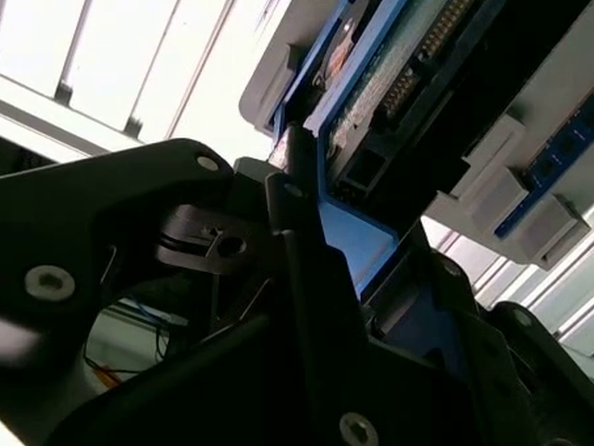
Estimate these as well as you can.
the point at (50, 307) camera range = 69 millimeters
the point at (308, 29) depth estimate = 250 millimeters
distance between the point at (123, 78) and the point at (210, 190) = 193 millimeters
